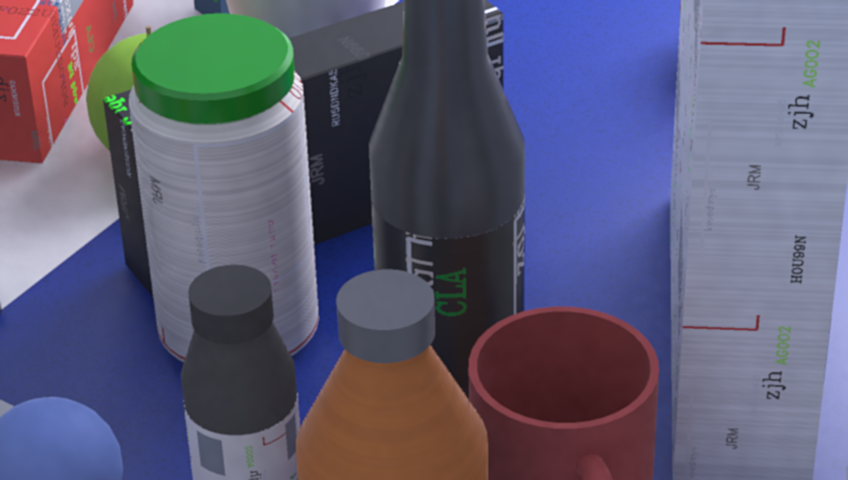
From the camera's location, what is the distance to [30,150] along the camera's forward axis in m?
1.048

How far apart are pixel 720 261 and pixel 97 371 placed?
11.49 inches

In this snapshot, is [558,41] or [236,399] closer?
[236,399]

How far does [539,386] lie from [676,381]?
6.6 centimetres

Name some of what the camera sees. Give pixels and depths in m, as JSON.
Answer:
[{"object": "bottle", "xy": [238, 381], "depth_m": 0.762}]

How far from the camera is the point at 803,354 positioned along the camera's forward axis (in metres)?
0.807

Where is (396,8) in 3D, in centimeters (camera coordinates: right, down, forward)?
(-1.3, -10.8, 98.3)

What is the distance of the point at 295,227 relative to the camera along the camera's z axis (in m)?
0.884

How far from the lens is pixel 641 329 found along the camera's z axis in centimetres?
93.6

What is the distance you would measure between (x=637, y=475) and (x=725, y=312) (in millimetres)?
74

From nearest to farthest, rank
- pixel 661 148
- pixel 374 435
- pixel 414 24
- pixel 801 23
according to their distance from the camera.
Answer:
1. pixel 374 435
2. pixel 801 23
3. pixel 414 24
4. pixel 661 148

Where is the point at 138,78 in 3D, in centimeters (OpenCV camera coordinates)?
(-11.4, -6.5, 84.4)

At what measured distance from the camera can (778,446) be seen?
836mm

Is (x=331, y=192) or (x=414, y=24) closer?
(x=414, y=24)

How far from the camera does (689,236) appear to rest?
77.9 centimetres

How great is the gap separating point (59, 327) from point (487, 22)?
0.240m

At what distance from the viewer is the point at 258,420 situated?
77.1 cm

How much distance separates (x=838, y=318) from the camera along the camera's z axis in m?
0.939
